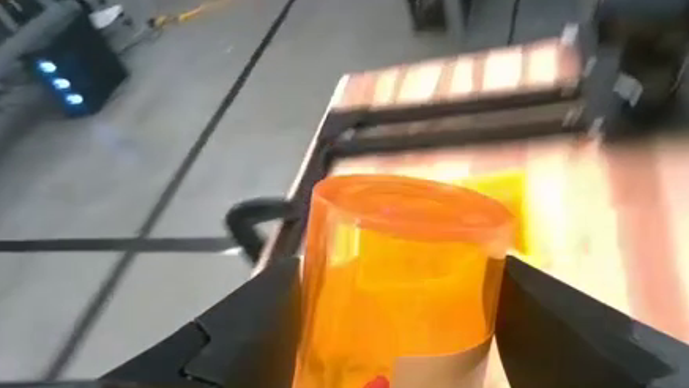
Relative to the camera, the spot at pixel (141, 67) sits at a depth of 12 ft.
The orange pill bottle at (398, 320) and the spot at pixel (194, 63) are 12 ft apart.
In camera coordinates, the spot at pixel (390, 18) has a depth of 10 ft.
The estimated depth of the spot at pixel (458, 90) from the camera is 2 ft.
